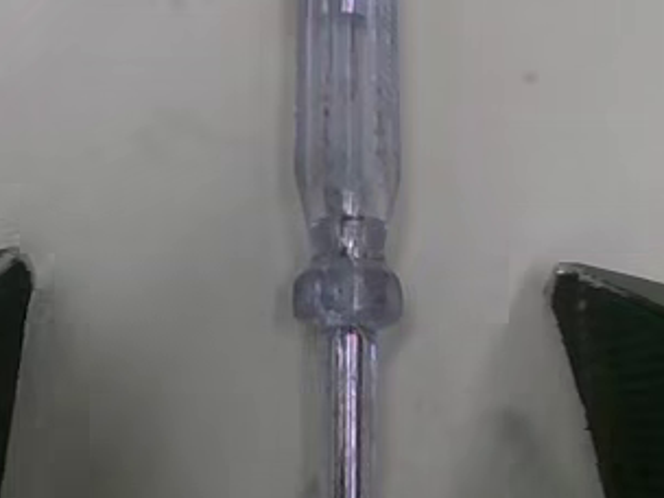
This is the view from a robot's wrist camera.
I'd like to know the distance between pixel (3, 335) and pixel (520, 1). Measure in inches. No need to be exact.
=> Approximately 3in
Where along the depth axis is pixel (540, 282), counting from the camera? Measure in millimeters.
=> Approximately 105mm
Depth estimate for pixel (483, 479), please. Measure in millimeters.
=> Approximately 98mm
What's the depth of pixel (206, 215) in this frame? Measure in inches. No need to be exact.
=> Approximately 4in
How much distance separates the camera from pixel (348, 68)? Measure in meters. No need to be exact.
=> Approximately 0.11m
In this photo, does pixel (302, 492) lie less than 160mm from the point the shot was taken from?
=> Yes
